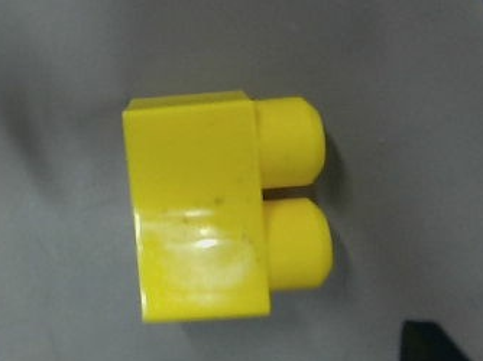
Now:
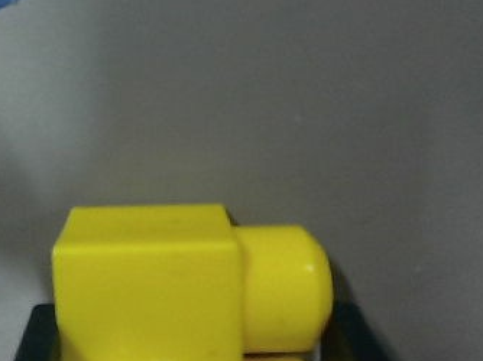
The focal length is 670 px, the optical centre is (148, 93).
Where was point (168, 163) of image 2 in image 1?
[197, 61]
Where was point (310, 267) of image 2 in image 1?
[307, 122]
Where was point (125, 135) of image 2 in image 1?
[165, 39]
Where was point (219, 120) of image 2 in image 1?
[235, 28]
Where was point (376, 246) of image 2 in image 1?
[351, 122]
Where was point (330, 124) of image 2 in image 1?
[317, 31]
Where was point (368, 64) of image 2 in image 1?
out of view
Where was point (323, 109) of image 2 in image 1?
[312, 19]
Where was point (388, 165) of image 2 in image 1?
[360, 61]
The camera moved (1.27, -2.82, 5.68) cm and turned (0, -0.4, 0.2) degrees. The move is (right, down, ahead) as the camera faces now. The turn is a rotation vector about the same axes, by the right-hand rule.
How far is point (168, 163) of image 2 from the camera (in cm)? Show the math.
In image 1: (197, 61)
Lens distortion: small
Corrected for the turn = (197, 61) rotated by (0, 0.4, -0.2) degrees = (202, 61)
Disparity in y = 61 - 163 = -102 px
Pixels from centre = 61 - 93 = -32 px
Depth = (focal length * move down - pixels from centre * move ahead) / disparity = (670 * (-2.82) - (-32) * 5.68) / (-102) = (-1889.4 - (-181.76)) / (-102) = -1707.64 / (-102) = 16.7 cm
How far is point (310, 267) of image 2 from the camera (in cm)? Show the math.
In image 1: (307, 122)
Lens distortion: small
Corrected for the turn = (307, 122) rotated by (0, 0.4, -0.2) degrees = (312, 121)
Disparity in y = 121 - 267 = -146 px
Pixels from centre = 121 - 93 = 28 px
Depth = (focal length * move down - pixels from centre * move ahead) / disparity = (670 * (-2.82) - 28 * 5.68) / (-146) = (-1889.4 - 159.04) / (-146) = -2048.44 / (-146) = 14.0 cm
